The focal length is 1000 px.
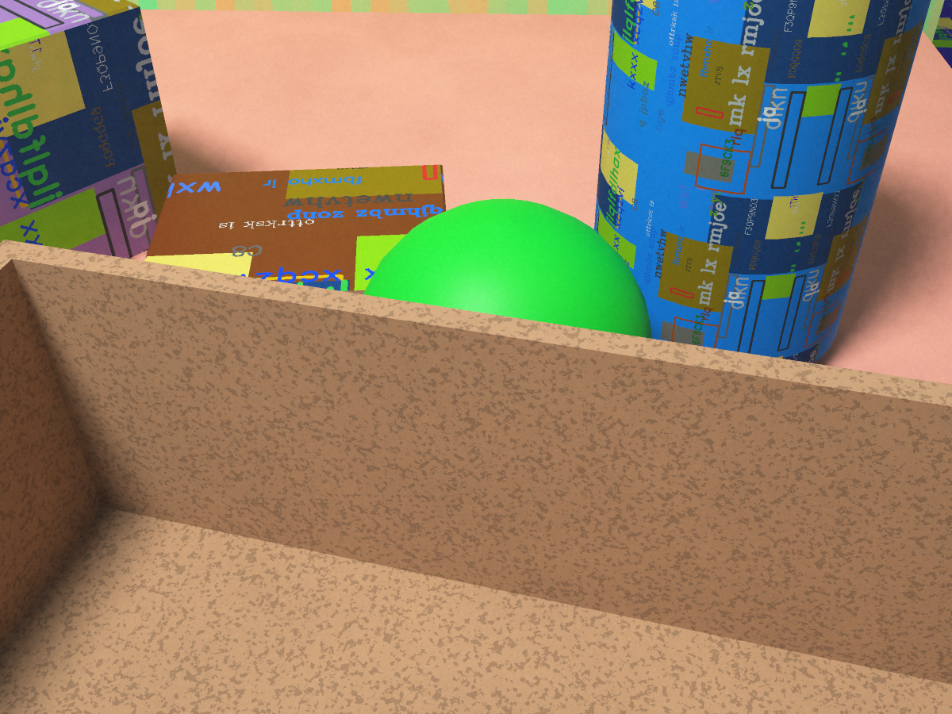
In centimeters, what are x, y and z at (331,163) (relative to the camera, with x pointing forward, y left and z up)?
(38.2, 5.5, 7.4)

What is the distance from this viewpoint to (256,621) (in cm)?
21.7

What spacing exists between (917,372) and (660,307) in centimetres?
8.2

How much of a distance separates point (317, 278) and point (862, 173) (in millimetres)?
142

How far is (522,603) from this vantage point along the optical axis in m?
0.22

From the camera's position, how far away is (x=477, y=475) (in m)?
0.20

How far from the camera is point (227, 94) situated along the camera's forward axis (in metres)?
0.43

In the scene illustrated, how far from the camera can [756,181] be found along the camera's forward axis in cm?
23.2

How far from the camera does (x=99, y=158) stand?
308 mm

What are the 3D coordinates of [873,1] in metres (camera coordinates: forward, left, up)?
(0.208, -0.082, 0.074)

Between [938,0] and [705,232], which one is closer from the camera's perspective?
[705,232]

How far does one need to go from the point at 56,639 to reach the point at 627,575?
122 millimetres

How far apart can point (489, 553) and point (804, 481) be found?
0.228 ft

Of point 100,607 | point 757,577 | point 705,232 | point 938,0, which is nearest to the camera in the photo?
point 757,577

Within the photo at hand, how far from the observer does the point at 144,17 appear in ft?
1.64

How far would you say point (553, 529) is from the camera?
206mm

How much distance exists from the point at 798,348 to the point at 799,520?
3.63 inches

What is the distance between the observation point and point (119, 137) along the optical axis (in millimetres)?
310

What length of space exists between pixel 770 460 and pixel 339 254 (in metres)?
0.15

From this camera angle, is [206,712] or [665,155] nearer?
[206,712]

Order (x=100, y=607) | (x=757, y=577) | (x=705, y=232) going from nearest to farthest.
(x=757, y=577), (x=100, y=607), (x=705, y=232)

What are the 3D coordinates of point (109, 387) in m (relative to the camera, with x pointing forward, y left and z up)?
(0.214, 0.078, -0.007)

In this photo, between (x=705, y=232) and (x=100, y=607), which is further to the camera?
(x=705, y=232)
